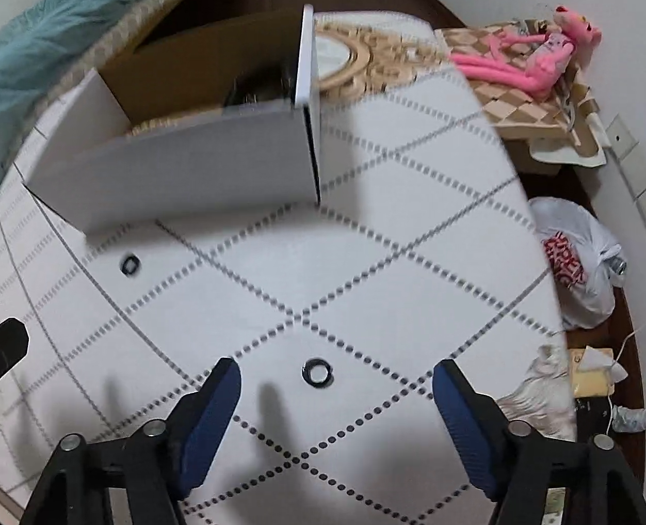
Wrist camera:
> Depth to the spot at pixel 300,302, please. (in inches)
6 in
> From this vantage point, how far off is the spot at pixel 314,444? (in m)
0.12 m
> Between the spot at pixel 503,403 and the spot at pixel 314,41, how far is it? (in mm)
217 mm
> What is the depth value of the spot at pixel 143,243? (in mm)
177 mm
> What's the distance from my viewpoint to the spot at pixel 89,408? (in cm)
14 cm
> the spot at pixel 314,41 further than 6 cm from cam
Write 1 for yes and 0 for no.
1
